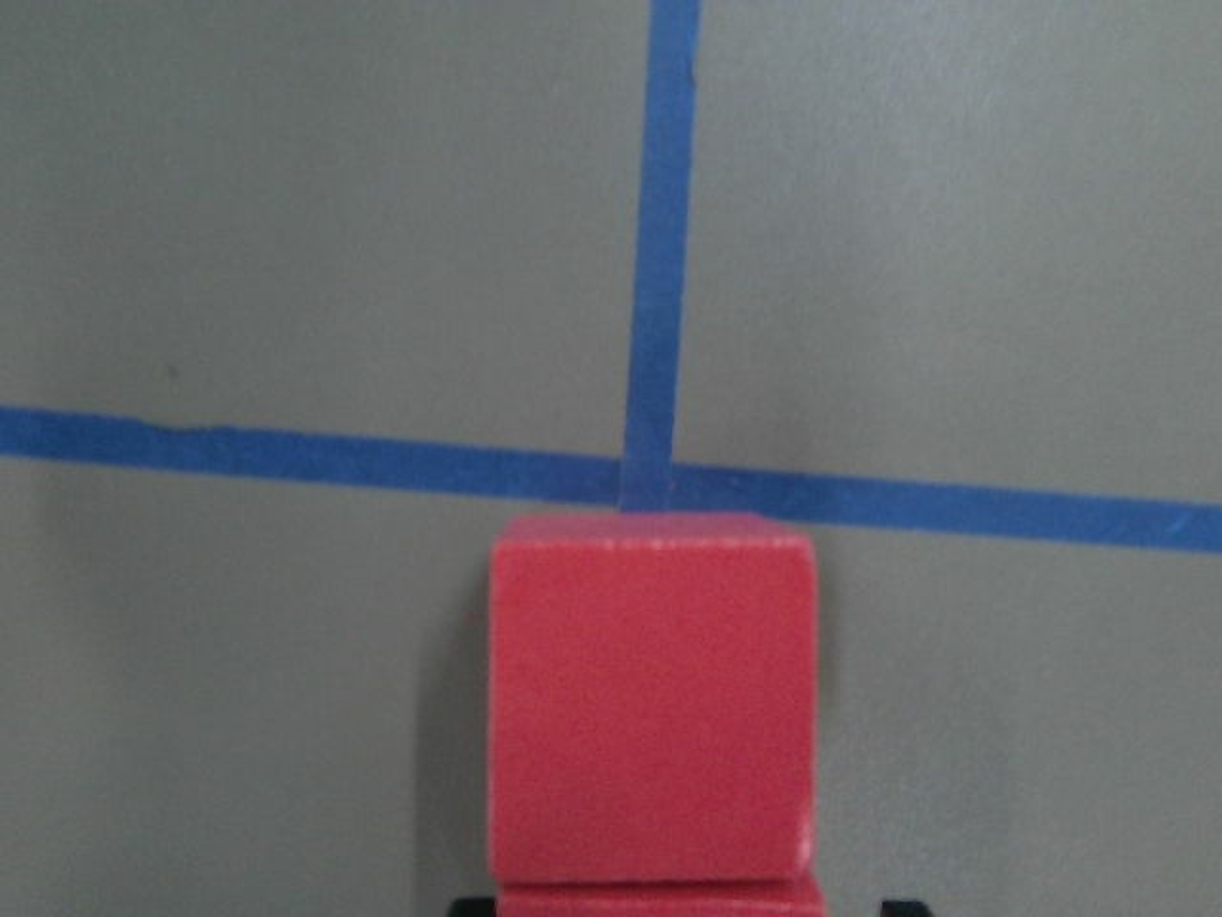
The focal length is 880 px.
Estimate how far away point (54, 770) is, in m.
0.187
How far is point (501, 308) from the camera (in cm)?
18.6
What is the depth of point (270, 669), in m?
0.187
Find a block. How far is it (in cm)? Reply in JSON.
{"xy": [652, 673], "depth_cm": 14.0}
